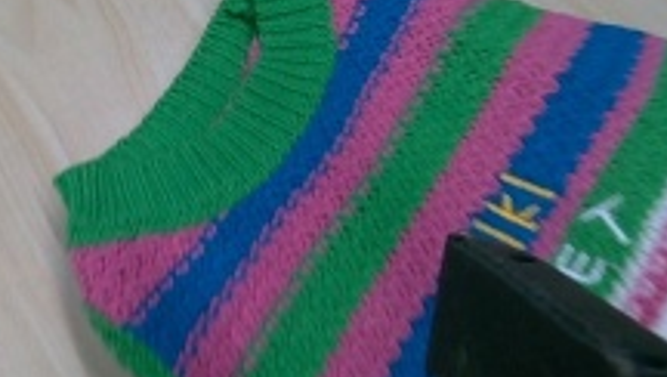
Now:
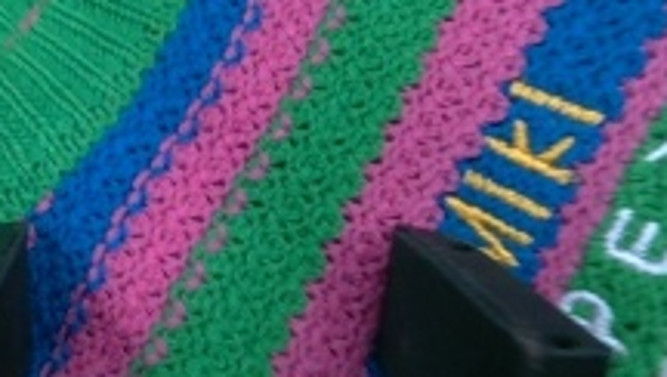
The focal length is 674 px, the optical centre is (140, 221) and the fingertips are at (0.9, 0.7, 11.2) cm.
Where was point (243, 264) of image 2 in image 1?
[336, 261]
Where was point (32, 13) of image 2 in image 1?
[219, 117]
